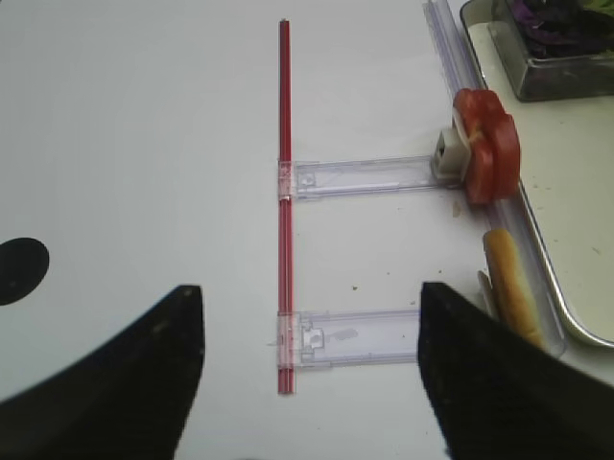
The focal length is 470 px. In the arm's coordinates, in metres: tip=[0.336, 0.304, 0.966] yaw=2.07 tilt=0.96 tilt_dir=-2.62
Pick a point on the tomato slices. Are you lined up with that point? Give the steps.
Tomato slices: at (489, 144)
Spot straight below the gripper: (321, 431)
Error right in the picture ≈ 0.109 m
Error up in the picture ≈ 0.149 m
Picture right, in the arm's axes = (cos(yaw), sin(yaw)) = (cos(2.07), sin(2.07)) = (-0.479, 0.878)
Picture up, in the arm's axes = (-sin(yaw), cos(yaw)) = (-0.878, -0.479)
Move = error right × picture right + error up × picture up = 0.109 × (-0.479, 0.878) + 0.149 × (-0.878, -0.479) = (-0.183, 0.024) m
New position = tip + move = (0.336, 0.304) + (-0.183, 0.024) = (0.153, 0.328) m
Distance to move = √((-0.183)² + 0.024²) = 0.185 m
Lined up (within 0.02 m)? 0.185 ≥ 0.02, so no
